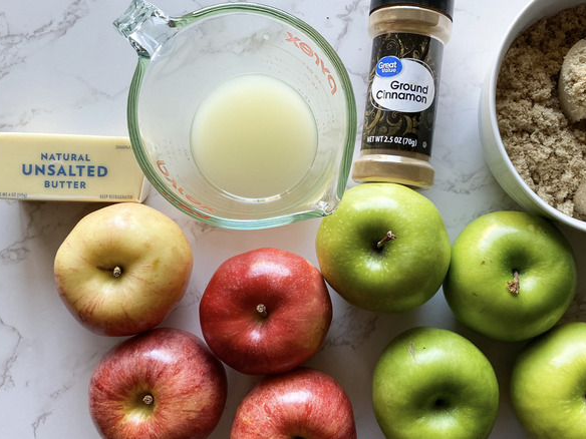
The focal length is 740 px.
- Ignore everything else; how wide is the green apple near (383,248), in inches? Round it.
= 3
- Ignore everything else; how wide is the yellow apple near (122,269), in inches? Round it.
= 3
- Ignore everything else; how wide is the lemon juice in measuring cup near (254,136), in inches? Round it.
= 3
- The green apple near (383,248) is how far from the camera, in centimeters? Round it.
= 40
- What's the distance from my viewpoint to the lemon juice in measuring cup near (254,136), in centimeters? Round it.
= 39
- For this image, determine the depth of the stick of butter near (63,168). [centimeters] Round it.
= 42
